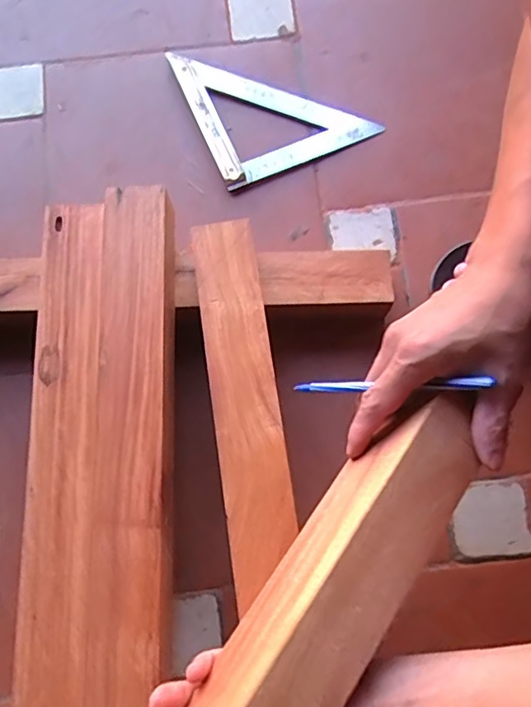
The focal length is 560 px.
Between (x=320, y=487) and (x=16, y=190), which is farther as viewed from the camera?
(x=16, y=190)

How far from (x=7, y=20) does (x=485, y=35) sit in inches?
22.59

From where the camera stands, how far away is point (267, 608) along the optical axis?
0.35 metres

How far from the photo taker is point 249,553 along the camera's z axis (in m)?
0.43

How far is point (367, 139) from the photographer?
644 millimetres

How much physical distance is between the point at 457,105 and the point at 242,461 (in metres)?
0.49

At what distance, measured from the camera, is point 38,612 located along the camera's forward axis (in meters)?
0.43

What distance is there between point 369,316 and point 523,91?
0.813 ft

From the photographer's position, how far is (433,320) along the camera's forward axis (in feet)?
1.19

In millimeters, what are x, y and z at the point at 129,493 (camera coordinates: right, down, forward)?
(-108, 112, 449)

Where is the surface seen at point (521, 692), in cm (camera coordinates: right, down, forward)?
(14.0, 18.6, 30.9)

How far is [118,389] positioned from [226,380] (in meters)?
0.09

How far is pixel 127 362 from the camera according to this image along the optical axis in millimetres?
473

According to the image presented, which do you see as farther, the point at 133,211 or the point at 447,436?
the point at 133,211

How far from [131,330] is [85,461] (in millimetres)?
113

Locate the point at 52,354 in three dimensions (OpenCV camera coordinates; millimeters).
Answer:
(-179, 1, 475)

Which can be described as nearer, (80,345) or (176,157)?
(80,345)

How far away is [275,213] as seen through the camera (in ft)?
2.03

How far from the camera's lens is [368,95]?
0.66 m

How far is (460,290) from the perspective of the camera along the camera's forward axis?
370 mm

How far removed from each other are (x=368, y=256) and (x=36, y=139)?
40.5 cm

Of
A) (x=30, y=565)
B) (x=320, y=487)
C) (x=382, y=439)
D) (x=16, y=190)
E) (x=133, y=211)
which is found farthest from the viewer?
(x=16, y=190)

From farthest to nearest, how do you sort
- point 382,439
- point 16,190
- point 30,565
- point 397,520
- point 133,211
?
point 16,190
point 133,211
point 30,565
point 382,439
point 397,520
